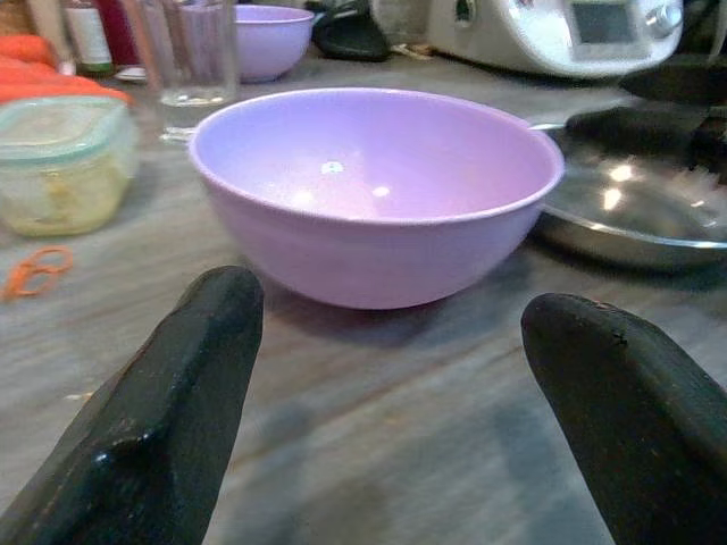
Locate a purple bowl and estimate the distance from the camera (m).
Answer:
x=375, y=189, 0.242 m
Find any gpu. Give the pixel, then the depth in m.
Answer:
Gpu not visible
Distance of pixel x=656, y=168 relative to pixel x=556, y=65 in m?
Answer:
0.290 m
